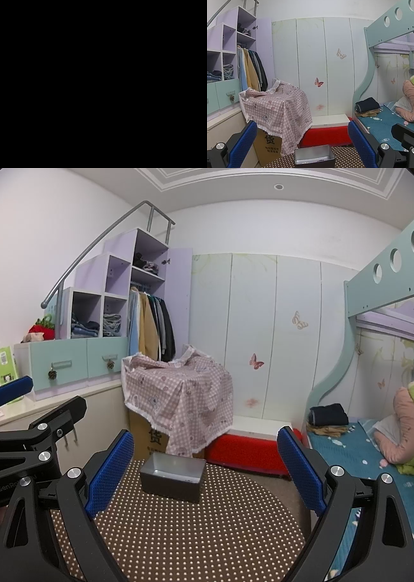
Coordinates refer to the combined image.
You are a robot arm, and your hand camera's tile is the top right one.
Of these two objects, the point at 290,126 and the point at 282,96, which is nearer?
the point at 290,126

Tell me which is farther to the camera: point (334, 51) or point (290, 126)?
point (334, 51)

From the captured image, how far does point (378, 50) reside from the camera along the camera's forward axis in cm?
160.5

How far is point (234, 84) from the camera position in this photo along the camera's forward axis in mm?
1057

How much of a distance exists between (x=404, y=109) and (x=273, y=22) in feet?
7.387

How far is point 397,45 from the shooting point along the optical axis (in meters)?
1.543

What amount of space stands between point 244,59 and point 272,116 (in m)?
0.731

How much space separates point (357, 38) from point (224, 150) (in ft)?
6.230

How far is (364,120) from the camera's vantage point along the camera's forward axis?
4.483ft

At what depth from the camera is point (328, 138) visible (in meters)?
1.438

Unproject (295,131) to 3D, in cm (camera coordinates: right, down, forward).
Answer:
(-14.7, 46.4, 111.0)

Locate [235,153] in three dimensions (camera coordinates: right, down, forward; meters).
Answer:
(-0.055, 0.051, 0.065)

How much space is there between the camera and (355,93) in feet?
5.586

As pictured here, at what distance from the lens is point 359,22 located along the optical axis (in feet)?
5.272

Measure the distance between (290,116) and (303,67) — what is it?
33.57 inches

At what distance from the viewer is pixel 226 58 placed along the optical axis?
3.625 feet

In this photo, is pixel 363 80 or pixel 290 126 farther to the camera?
pixel 363 80
